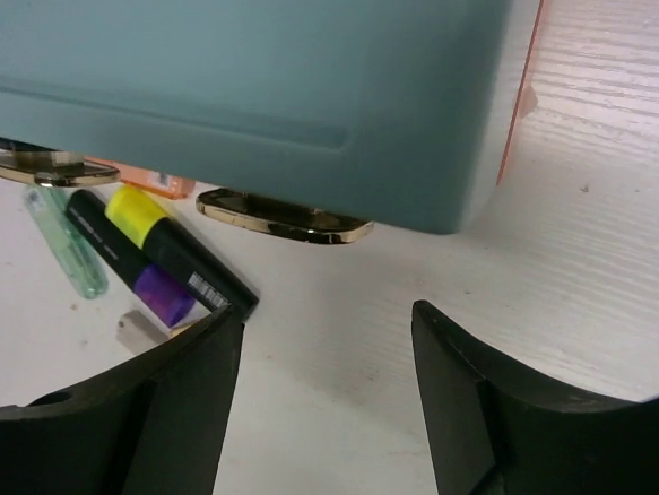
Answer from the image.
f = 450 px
1. Which is the far one, point (561,292) or the gold drawer handle at (285,218)?
point (561,292)
2. Estimate how far from the lens point (493,381) is. [millimeters]
79 millimetres
3. In this picture, how far from the camera is point (621,59) in millimeters?
162 millimetres
4. Need depth of point (447,420) from the camera. [millimeters]
100 millimetres
5. Point (582,422) is how far from the camera in millimeters?
43 millimetres
6. Point (396,171) is how far from the camera in millimeters?
55 millimetres
